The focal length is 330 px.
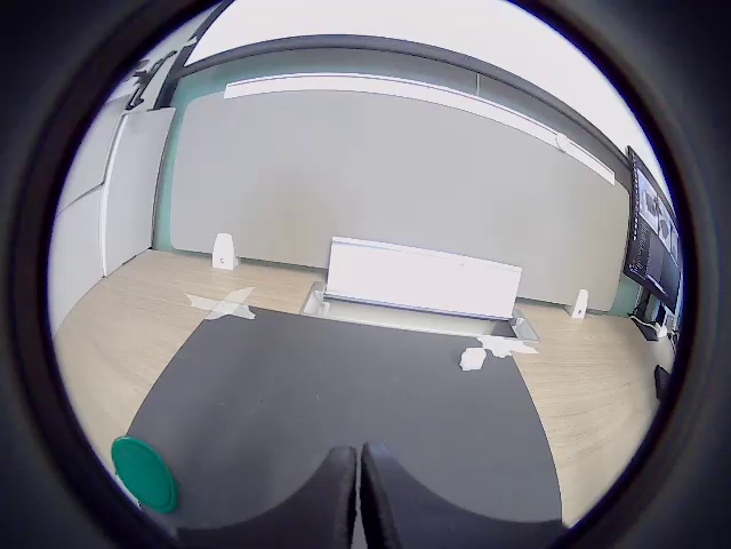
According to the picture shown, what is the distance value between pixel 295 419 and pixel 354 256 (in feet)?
0.96

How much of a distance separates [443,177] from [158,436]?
495 mm

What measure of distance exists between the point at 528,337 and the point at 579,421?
20.0 centimetres

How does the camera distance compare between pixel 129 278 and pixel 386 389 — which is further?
pixel 129 278

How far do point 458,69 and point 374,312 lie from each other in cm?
45.2

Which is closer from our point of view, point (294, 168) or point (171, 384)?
point (171, 384)

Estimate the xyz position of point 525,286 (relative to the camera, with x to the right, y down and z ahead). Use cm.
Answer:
(27.5, 0.5, 50.5)

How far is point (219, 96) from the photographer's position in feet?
1.29

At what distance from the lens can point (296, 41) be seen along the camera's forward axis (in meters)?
0.35

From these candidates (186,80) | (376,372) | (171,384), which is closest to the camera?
(171,384)

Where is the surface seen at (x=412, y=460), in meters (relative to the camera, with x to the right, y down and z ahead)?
(0.035, 0.139, 0.214)

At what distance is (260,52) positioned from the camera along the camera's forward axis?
14.77 inches

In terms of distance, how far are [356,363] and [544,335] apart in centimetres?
30.5

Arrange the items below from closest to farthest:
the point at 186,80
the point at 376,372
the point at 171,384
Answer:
the point at 171,384 < the point at 376,372 < the point at 186,80

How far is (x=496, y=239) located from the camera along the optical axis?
479 millimetres

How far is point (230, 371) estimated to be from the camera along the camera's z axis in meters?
0.28

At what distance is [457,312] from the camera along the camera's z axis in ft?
1.63

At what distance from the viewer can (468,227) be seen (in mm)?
474

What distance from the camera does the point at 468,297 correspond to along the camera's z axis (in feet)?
1.62

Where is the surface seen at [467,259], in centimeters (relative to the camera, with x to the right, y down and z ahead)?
(15.3, -3.8, 48.4)

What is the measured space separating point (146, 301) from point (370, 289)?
36.3cm

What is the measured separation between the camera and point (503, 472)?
0.633 feet
